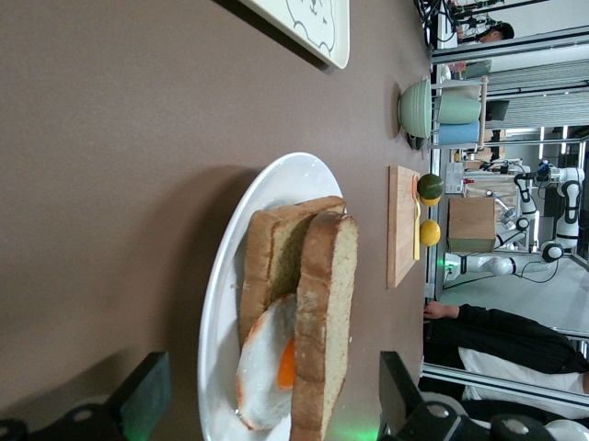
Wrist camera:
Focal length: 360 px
[request] So how far away from us is the spot at pixel (107, 62) in this picture?
Options: 8.6 cm | 14.7 cm | 5.1 cm
[reply] 14.7 cm
[request] Distance from camera: which is greater, the spot at pixel (94, 147) or the spot at pixel (363, 25)?
Options: the spot at pixel (363, 25) | the spot at pixel (94, 147)
[reply] the spot at pixel (363, 25)
[request] From where the camera sits, does the spot at pixel (115, 412) lie nearer than the spot at pixel (78, 278)?
Options: No | Yes
[reply] Yes
[request] From where the camera is, is the spot at pixel (306, 158) the more distant one compared to the spot at pixel (422, 207)?
Options: Yes | No
[reply] No
